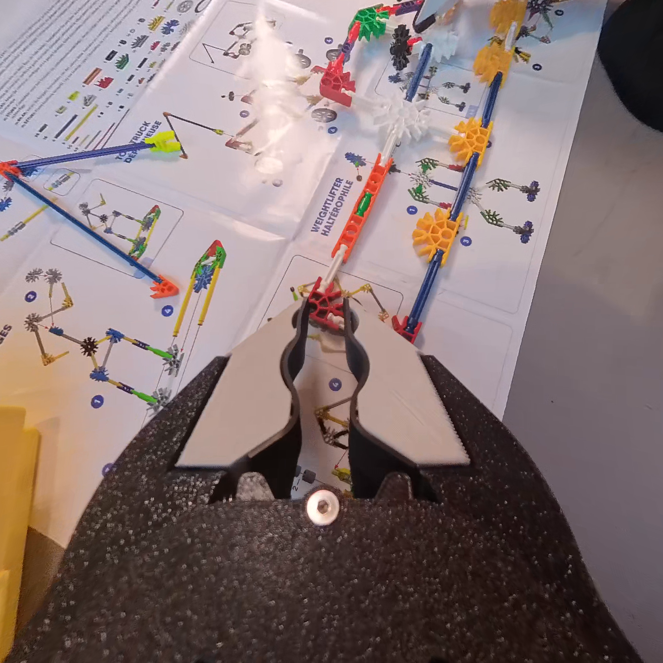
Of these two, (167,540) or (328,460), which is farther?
(328,460)

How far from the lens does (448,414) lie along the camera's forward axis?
76 mm

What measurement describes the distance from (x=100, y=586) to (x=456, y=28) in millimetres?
352

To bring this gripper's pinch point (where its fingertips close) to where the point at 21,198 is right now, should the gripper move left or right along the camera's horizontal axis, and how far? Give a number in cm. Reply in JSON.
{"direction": "left", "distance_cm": 20.0}

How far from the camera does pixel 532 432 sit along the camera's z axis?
0.14 m

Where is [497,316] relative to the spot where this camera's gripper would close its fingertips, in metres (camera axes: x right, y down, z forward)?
(0.094, 0.006, 0.005)

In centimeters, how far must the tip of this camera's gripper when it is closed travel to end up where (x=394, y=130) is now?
13.2

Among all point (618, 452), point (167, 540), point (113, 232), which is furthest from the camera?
point (113, 232)

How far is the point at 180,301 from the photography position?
162 millimetres

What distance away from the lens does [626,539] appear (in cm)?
12.8

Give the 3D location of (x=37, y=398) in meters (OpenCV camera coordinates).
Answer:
(-0.156, 0.035, 0.148)

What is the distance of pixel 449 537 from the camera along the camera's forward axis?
1.90 inches

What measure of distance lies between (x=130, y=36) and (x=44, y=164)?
0.13 m

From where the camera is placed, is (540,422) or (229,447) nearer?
(229,447)

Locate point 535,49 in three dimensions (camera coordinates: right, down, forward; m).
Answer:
(0.154, -0.213, 0.210)

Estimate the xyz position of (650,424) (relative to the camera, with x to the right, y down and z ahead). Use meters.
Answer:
(0.162, 0.047, 0.141)

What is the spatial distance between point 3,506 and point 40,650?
0.382 ft

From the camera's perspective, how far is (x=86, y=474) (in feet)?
0.45

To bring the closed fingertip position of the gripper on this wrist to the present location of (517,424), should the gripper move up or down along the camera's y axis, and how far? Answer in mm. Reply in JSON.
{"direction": "down", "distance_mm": 62}

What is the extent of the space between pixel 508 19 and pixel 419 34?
68 millimetres

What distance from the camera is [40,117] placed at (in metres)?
0.20

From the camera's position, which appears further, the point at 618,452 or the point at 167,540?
the point at 618,452

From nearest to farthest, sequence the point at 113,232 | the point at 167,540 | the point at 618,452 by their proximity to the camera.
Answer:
the point at 167,540 → the point at 618,452 → the point at 113,232

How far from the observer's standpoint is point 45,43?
0.22 meters

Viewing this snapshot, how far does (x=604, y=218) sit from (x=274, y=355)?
218mm

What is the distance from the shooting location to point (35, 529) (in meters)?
0.13

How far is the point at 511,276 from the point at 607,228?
0.231 feet
